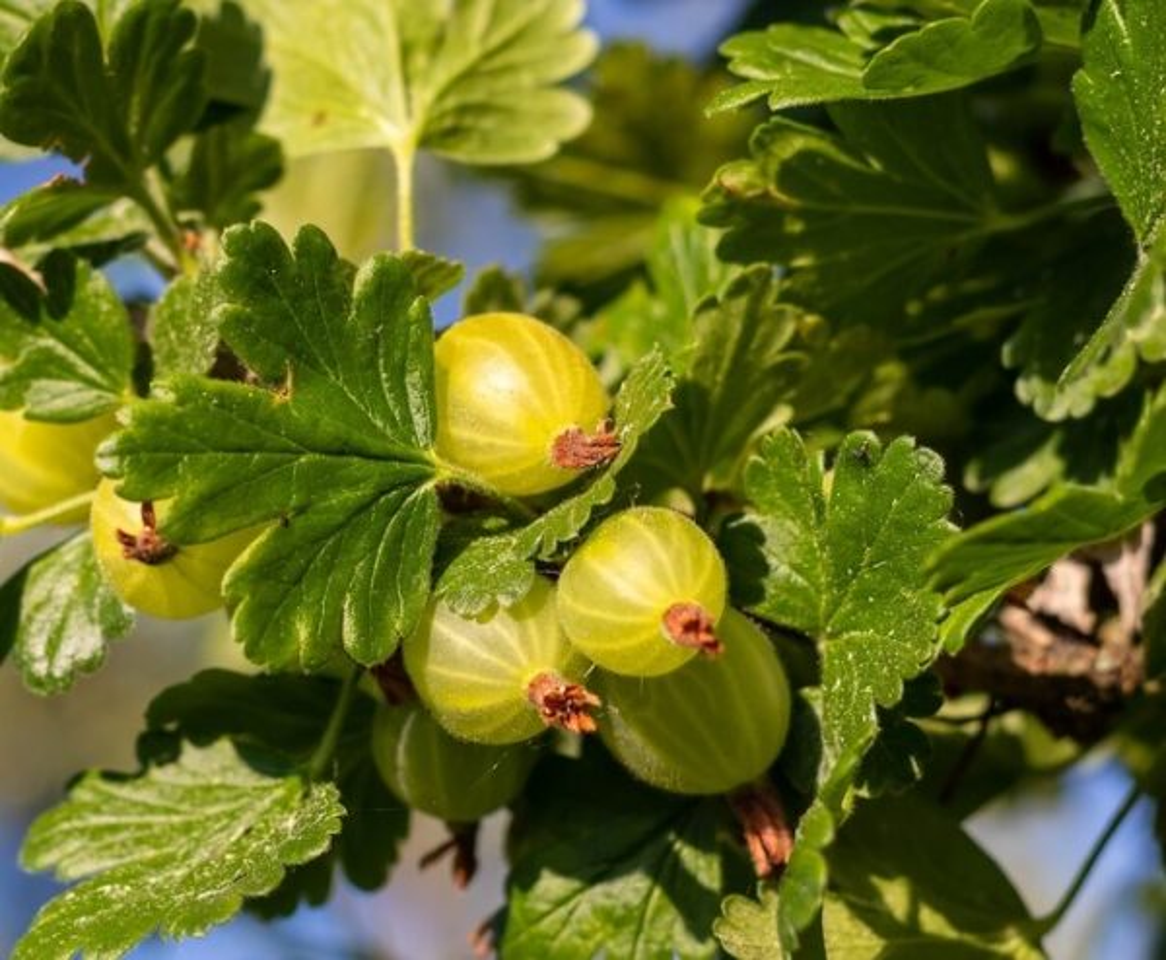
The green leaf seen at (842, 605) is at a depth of 228 mm.
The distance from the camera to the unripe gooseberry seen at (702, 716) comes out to 224 mm.
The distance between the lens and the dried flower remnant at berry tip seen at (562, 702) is 219 mm.
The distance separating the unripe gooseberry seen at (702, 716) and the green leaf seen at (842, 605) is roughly 17 mm.
